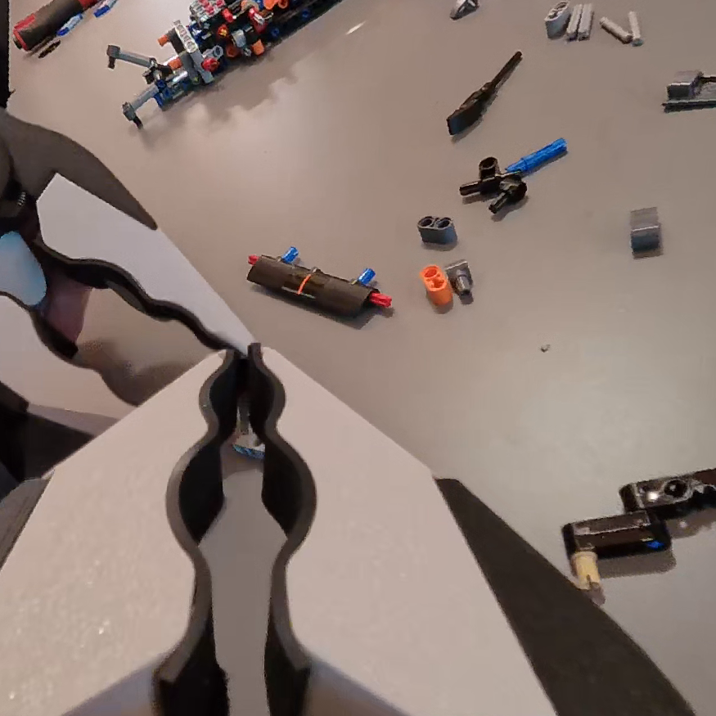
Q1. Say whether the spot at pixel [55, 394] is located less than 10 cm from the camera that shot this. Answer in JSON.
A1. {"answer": false}

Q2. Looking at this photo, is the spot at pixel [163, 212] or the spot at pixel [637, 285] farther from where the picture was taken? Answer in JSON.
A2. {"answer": "spot at pixel [163, 212]"}

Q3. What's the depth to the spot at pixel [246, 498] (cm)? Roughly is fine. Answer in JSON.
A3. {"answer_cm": 23}

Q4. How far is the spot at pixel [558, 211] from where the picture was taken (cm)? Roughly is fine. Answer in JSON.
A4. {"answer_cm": 27}

